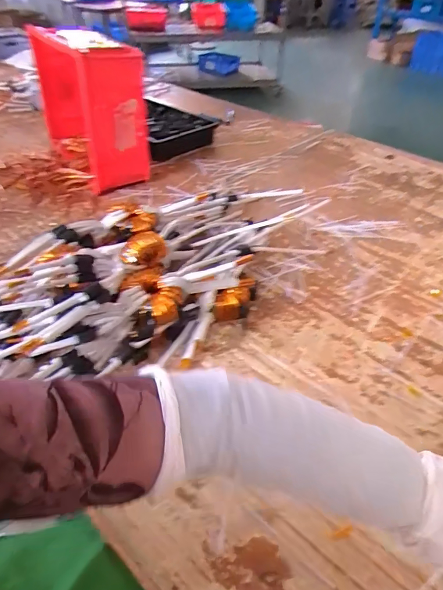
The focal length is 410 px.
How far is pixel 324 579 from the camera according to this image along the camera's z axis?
40.3cm

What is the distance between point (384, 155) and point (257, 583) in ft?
3.679

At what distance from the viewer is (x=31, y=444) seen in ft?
0.672

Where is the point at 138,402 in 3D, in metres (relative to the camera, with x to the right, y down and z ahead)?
(-0.052, 0.067, 0.253)

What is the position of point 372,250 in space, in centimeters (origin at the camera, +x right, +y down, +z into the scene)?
(30.7, -9.0, 82.6)

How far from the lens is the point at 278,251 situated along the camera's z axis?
784 millimetres

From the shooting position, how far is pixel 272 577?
0.401 metres

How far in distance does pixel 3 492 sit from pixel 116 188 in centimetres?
87.2

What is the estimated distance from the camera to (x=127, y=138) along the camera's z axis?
91.8 cm

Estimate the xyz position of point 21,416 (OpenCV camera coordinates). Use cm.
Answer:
(-10.2, 6.2, 20.8)

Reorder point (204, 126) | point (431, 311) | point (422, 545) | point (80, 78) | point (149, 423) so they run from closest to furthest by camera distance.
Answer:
point (149, 423)
point (422, 545)
point (431, 311)
point (80, 78)
point (204, 126)

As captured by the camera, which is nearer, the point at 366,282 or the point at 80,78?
the point at 366,282

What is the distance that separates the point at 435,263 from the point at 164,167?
27.41 inches

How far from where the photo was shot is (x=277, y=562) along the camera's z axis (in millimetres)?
410

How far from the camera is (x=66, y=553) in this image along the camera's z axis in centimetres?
45.6

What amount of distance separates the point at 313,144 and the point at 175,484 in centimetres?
105.5

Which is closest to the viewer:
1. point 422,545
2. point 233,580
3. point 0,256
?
point 422,545

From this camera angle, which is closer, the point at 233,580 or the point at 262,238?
the point at 233,580

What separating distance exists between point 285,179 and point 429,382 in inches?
27.14

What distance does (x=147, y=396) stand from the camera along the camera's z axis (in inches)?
10.19

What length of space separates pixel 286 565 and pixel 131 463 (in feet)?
0.892

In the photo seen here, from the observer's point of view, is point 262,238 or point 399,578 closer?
point 399,578

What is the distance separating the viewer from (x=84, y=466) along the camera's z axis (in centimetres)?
22.2
